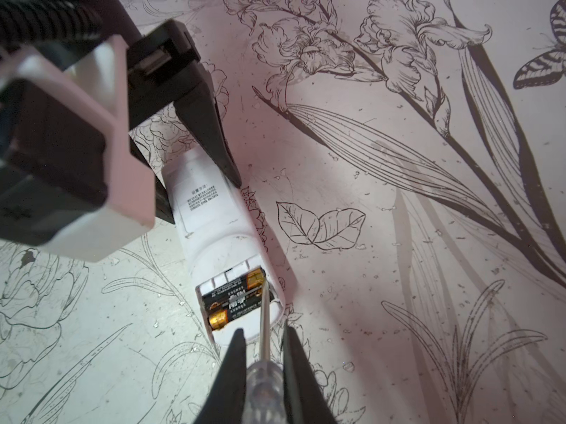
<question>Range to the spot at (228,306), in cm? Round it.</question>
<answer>Looks like 15 centimetres.</answer>
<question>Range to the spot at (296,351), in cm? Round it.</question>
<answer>Looks like 7 centimetres.</answer>
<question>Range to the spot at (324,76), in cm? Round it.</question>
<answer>Looks like 22 centimetres.</answer>
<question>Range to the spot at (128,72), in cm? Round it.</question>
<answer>Looks like 11 centimetres.</answer>
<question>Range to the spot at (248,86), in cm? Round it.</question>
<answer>Looks like 23 centimetres.</answer>
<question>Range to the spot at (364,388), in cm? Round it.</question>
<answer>Looks like 15 centimetres.</answer>
